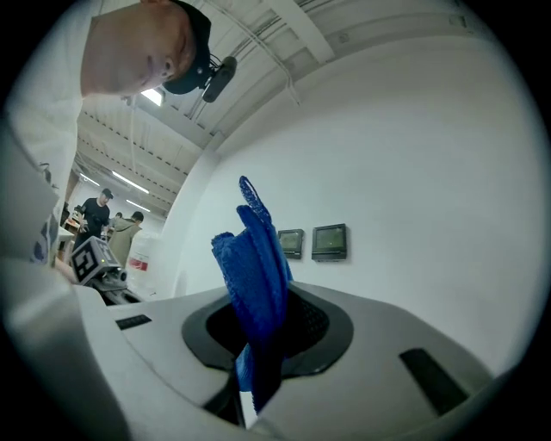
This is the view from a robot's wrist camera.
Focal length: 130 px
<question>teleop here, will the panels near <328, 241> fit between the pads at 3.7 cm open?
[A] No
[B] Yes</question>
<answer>A</answer>
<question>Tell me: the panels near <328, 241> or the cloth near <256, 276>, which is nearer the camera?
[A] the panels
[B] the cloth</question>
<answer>B</answer>
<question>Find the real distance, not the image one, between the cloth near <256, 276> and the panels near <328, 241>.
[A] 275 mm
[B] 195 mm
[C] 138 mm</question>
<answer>A</answer>
